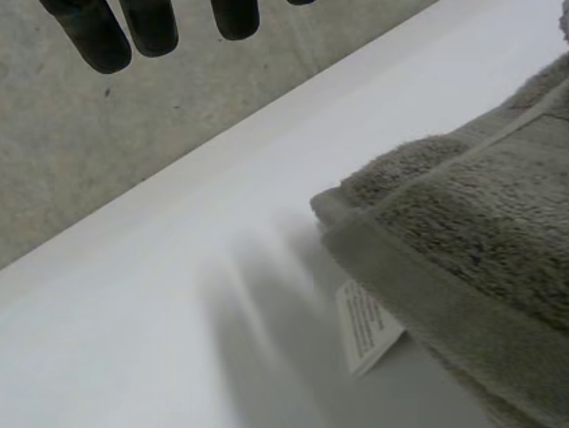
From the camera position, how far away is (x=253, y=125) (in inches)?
21.14

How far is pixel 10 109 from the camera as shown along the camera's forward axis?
1.775 feet

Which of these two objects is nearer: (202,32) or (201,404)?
(201,404)

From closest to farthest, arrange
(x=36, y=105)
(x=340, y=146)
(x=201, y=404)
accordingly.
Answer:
(x=201, y=404) → (x=340, y=146) → (x=36, y=105)

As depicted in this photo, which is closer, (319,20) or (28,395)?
(28,395)

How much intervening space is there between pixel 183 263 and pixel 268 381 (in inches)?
5.63

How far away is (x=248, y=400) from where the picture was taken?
17.4 centimetres

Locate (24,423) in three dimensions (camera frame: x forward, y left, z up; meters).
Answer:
(0.240, 0.114, -0.092)

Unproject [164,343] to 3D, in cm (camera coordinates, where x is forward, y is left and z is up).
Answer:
(23.5, 5.2, -5.7)

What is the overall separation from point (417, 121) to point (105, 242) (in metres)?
0.271

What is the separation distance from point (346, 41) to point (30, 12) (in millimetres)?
331

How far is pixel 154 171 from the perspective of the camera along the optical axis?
0.592 metres

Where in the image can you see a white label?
[367, 327]

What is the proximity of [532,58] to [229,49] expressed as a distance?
356 millimetres

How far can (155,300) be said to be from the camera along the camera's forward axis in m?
0.281

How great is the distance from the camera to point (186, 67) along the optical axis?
57.0cm

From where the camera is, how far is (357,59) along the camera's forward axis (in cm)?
55.9

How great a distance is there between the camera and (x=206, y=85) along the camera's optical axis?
581 mm
